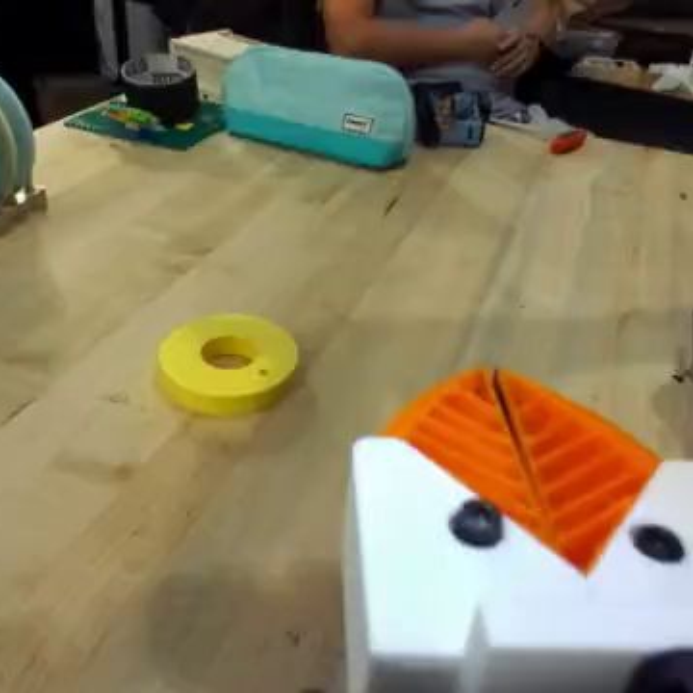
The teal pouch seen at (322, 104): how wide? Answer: 101 mm.
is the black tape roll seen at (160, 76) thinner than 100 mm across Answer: Yep.
